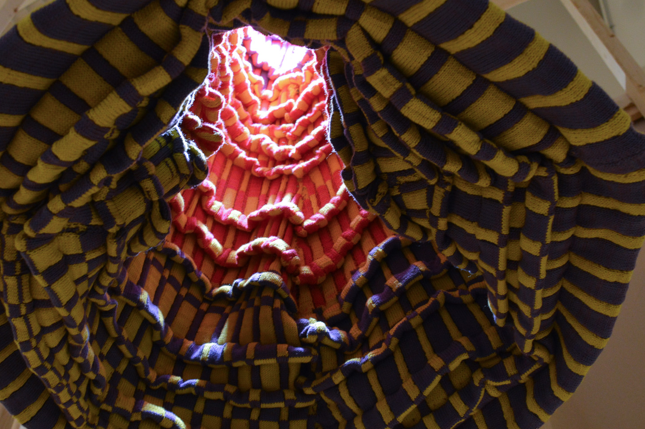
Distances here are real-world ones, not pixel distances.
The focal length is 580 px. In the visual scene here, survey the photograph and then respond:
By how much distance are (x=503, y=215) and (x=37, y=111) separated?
0.38 meters

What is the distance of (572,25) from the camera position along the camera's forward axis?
6.50 feet

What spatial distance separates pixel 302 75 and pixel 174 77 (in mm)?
653

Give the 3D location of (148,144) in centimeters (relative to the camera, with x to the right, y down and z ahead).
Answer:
(-16, -6, 52)

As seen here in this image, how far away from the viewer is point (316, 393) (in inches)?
26.8

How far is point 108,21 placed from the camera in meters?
0.41

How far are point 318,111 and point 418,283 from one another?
1.29 feet

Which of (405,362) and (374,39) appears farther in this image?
(405,362)

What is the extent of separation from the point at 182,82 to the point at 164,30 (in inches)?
1.5

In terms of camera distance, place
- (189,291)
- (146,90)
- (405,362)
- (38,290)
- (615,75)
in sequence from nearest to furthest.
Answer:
(146,90) → (38,290) → (405,362) → (189,291) → (615,75)

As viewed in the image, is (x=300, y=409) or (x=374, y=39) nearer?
(x=374, y=39)

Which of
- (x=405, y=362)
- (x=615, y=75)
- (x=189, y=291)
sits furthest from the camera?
(x=615, y=75)

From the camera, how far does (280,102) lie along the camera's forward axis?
1.05m

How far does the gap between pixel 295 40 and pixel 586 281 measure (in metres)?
0.33

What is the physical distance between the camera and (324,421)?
2.24ft

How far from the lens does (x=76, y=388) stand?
0.57 m

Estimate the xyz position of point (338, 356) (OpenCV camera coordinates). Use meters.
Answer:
(0.02, 0.18, 0.71)

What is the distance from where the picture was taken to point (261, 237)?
0.85m

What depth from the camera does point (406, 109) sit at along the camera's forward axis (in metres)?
0.44

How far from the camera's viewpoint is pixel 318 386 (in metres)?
0.67

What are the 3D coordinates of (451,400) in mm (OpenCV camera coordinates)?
(139, 200, 620)

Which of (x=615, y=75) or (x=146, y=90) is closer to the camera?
(x=146, y=90)

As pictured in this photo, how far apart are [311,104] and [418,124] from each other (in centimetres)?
57
